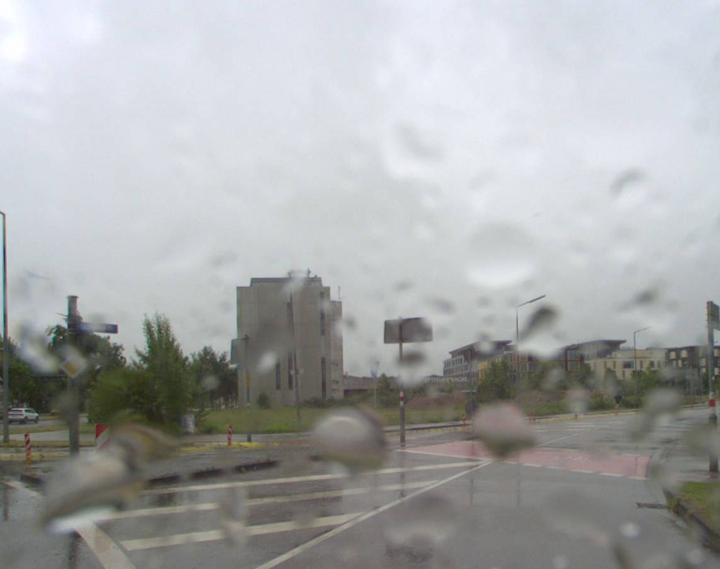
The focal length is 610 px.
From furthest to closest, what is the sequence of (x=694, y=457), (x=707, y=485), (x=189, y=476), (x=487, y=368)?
(x=487, y=368)
(x=694, y=457)
(x=189, y=476)
(x=707, y=485)

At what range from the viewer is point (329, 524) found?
7.37m

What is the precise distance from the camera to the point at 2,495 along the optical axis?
10527 millimetres

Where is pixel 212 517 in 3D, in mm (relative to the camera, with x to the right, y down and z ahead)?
(-1977, 3099, 8051)

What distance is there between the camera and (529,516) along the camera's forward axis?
777 centimetres

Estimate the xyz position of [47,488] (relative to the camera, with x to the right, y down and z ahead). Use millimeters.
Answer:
(-5412, 3520, 10681)

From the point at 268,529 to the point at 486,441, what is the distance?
15.1m

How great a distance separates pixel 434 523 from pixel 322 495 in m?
2.97

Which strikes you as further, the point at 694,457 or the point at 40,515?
the point at 694,457

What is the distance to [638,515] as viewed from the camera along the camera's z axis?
775 centimetres

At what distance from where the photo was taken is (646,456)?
15.0m

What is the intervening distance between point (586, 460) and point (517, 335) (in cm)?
3239

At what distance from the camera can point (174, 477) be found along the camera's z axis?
11308 millimetres

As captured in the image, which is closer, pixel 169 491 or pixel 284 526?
pixel 284 526

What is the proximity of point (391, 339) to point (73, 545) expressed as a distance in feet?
41.4

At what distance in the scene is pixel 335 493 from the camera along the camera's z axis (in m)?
10.0

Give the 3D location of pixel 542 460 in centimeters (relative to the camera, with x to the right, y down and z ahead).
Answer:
(465, 437, 1477)

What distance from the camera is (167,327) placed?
33920mm

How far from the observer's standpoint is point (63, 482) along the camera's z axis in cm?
1088

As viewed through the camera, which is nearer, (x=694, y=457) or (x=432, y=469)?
(x=432, y=469)

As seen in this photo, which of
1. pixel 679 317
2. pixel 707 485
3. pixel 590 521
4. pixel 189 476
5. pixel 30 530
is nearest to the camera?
pixel 679 317

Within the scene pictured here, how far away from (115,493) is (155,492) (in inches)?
25.9

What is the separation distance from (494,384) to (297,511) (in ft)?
166
